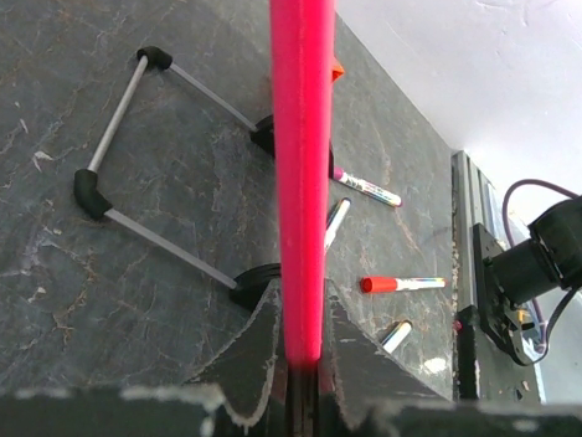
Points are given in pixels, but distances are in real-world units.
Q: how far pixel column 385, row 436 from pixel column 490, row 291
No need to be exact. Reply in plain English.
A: They're about 59 cm apart.
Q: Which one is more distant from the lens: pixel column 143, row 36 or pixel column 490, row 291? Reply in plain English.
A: Pixel column 490, row 291 sits farther back.
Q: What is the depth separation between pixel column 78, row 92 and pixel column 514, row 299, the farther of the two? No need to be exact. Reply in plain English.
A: Estimated 29 cm.
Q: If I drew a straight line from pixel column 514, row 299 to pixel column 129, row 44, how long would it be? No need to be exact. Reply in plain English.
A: ~48 cm
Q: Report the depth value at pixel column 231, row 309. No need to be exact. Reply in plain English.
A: I'd estimate 30 cm.
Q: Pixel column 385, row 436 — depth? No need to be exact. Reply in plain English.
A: It's 3 cm away.
